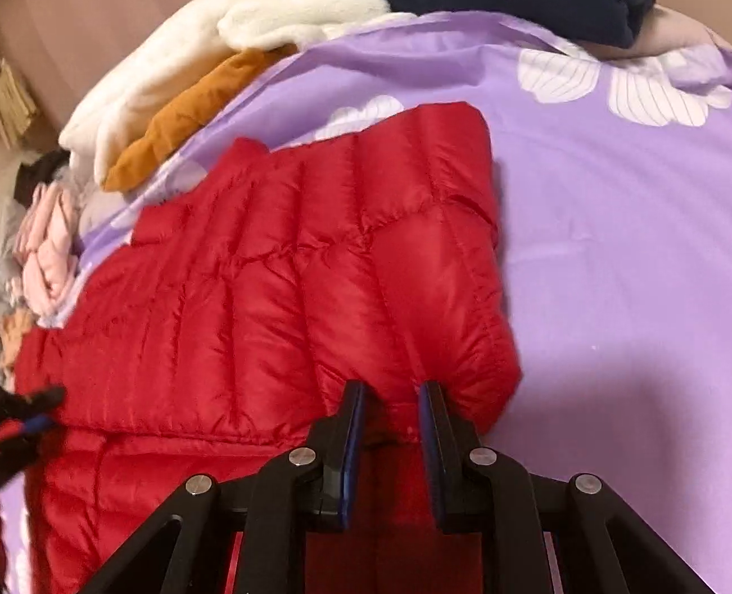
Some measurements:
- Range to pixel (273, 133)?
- ~30.7 cm
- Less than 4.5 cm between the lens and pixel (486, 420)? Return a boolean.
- False
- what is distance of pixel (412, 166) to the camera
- ~13.5 cm
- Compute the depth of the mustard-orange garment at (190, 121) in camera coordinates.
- ~31.8 cm
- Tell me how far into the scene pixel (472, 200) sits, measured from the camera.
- ~12.1 cm
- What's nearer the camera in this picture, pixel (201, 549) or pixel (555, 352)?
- Pixel (201, 549)
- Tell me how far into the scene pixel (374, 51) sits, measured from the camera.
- ~25.2 cm
